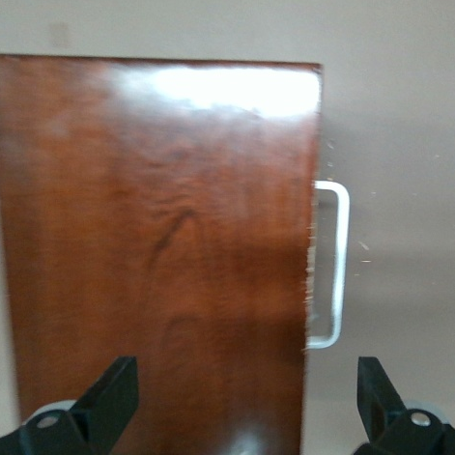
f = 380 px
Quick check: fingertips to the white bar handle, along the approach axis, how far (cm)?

Around 35.8 cm forward.

